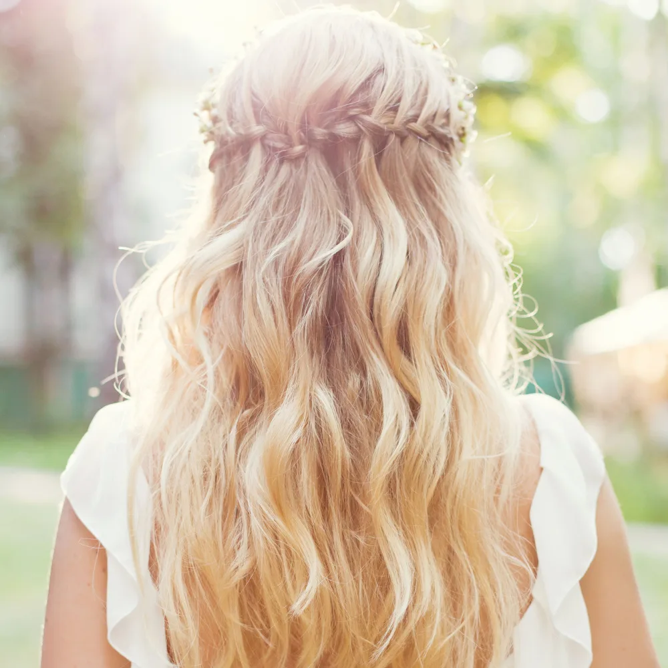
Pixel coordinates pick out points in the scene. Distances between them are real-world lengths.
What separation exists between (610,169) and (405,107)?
58.7ft

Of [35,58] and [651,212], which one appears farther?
[651,212]

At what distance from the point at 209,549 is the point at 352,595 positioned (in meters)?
0.28

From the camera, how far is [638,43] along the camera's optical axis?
14477 mm

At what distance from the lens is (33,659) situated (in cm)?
411

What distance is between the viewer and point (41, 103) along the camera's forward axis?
14883 millimetres

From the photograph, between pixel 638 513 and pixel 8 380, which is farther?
pixel 8 380

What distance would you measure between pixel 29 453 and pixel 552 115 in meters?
11.1

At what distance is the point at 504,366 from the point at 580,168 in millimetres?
19018

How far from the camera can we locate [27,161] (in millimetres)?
15086

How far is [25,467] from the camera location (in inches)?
415

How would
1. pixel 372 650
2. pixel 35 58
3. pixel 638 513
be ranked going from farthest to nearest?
pixel 35 58 → pixel 638 513 → pixel 372 650

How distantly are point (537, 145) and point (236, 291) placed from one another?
14461mm

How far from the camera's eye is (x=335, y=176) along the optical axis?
1496mm

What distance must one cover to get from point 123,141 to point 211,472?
757 cm

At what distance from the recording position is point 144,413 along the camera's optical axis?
1.50 meters

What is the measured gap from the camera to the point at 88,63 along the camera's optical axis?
1001 centimetres

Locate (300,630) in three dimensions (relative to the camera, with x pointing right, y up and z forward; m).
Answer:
(-0.06, -0.57, 1.43)

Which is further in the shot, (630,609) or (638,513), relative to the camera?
(638,513)

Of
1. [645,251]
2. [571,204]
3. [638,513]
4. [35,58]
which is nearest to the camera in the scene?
[638,513]

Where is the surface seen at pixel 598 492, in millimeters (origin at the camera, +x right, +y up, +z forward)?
(548, -328, 1527)

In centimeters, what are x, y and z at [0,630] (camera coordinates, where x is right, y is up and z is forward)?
(-202, -180, 447)

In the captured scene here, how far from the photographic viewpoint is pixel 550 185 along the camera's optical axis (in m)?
22.8
